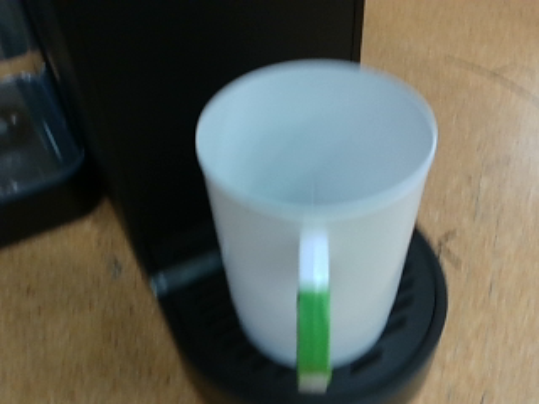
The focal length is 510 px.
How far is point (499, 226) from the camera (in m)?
0.275
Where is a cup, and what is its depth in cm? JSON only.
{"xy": [315, 148], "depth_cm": 20.1}
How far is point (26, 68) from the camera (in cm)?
40.4
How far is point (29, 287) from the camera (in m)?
0.258
